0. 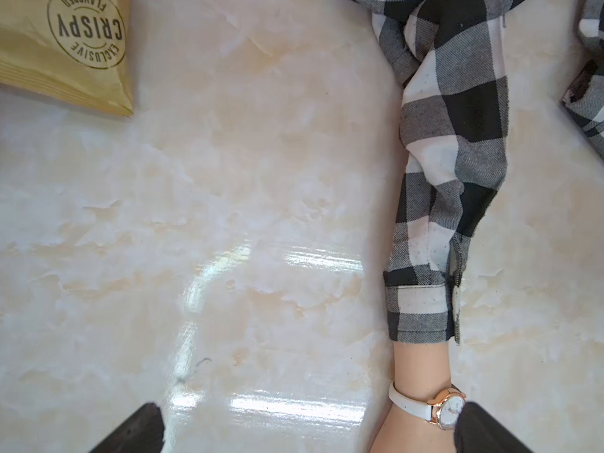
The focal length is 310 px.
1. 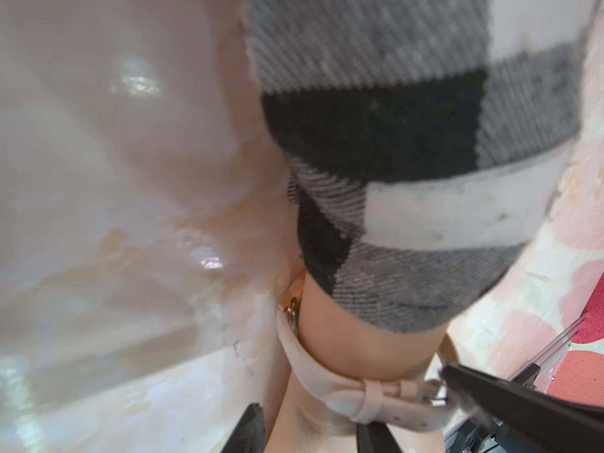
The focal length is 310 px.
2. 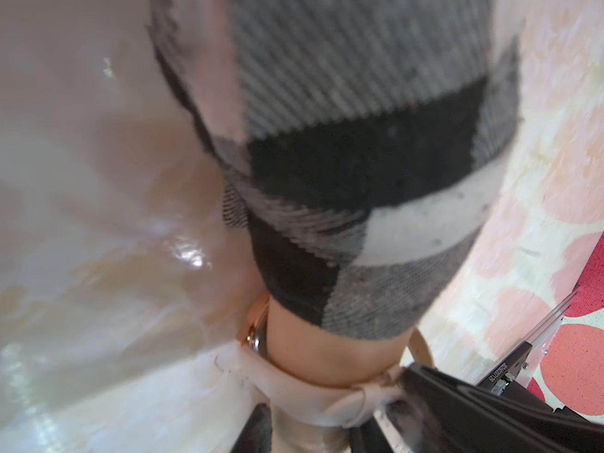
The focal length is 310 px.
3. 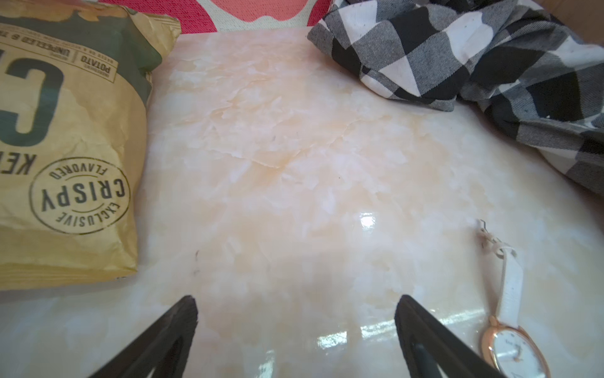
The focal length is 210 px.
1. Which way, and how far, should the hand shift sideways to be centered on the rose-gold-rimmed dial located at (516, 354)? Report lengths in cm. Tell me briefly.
For the rose-gold-rimmed dial located at (516, 354): 12.4 centimetres right.
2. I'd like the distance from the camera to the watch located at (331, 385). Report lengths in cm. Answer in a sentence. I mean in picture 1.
It's about 8.4 centimetres away.
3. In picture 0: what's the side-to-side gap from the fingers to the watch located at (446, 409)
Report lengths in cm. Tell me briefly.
Best guess: 10.4 centimetres right.
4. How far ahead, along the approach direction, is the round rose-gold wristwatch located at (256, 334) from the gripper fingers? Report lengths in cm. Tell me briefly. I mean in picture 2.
About 1.6 centimetres, forward only.
